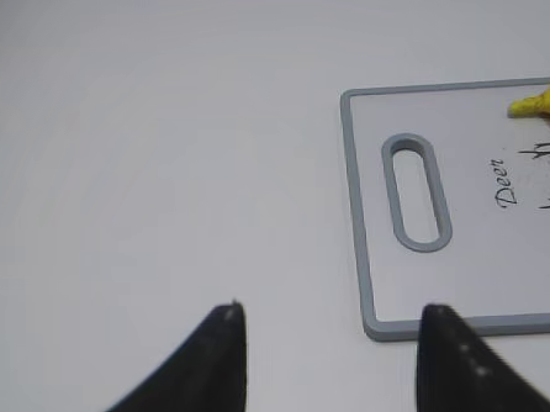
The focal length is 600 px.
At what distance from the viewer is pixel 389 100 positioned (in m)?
0.505

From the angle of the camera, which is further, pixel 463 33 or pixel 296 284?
pixel 463 33

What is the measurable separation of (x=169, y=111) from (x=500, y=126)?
0.278 metres

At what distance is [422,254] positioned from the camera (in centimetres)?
40.5

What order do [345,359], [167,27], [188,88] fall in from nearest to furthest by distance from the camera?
[345,359]
[188,88]
[167,27]

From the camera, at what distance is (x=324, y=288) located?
401 mm

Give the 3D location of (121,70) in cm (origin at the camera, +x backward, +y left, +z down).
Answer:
(-57.9, 14.3, -12.7)

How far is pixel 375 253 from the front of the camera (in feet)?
1.344

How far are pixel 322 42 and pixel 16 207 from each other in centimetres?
30.2

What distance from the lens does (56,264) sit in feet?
1.443

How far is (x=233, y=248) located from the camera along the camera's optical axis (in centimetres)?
43.0

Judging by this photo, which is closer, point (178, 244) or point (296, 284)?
point (296, 284)

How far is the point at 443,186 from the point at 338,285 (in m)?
0.113

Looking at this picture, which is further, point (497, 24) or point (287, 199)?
point (497, 24)

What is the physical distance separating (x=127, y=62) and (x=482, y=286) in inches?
15.33

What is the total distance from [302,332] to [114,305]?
12.7 cm

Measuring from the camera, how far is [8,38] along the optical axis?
0.634m

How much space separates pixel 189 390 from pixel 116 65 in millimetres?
540

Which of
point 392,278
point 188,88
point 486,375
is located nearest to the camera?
point 486,375

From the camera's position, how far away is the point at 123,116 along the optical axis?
0.536 metres

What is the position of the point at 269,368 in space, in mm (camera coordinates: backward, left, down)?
(-370, 3, 98)

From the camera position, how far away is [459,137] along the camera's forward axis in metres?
0.469

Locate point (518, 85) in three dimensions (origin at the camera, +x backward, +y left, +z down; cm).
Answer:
(-49.8, -20.6, -10.2)
